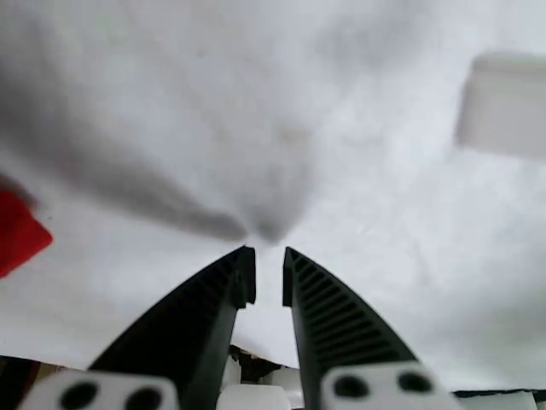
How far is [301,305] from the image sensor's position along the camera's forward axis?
102mm

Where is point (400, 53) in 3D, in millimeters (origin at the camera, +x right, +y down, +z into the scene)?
(24, -28, 72)

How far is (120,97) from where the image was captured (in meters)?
0.081

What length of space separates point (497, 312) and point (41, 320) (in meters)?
0.213

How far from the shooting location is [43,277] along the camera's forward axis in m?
0.150

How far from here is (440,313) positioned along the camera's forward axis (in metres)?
0.172

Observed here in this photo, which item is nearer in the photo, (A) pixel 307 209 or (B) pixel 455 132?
(B) pixel 455 132

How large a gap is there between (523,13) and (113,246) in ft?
0.409

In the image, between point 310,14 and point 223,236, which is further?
point 223,236

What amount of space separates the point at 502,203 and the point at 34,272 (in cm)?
16.2

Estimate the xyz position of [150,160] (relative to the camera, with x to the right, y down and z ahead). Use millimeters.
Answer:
(-30, -11, 95)

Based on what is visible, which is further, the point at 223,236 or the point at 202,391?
the point at 223,236

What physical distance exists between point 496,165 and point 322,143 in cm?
4.4

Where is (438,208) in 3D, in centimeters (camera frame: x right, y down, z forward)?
(4.7, 0.1, 11.0)

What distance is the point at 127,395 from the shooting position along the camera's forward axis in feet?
0.231

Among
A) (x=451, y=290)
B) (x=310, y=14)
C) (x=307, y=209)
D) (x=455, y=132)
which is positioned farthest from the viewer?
(x=451, y=290)

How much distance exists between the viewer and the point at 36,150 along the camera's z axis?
0.306 feet

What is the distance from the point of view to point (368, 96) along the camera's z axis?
0.079 metres

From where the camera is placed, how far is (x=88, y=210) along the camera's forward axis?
0.113m

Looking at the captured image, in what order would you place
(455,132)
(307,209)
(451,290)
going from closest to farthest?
1. (455,132)
2. (307,209)
3. (451,290)

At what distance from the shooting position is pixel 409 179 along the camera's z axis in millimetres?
100

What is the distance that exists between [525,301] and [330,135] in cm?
12.9

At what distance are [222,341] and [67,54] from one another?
0.075 meters
